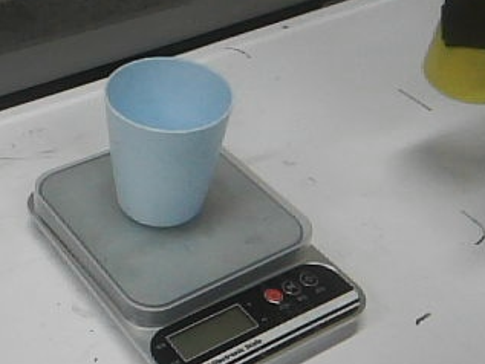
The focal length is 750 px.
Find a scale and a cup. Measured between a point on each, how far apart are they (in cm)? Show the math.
Scale: at (224, 299), depth ≈ 45.8 cm
Cup: at (167, 103), depth ≈ 46.4 cm
Gap across the image ≈ 12.5 cm
Depth gap = 46.4 − 45.8 = 0.6 cm
Total distance = √(gap across the image² + depth gap²) = √(12.5² + 0.6²) = 12.5 cm
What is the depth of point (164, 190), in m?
0.447
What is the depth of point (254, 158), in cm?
59.3
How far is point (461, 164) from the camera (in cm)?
60.0
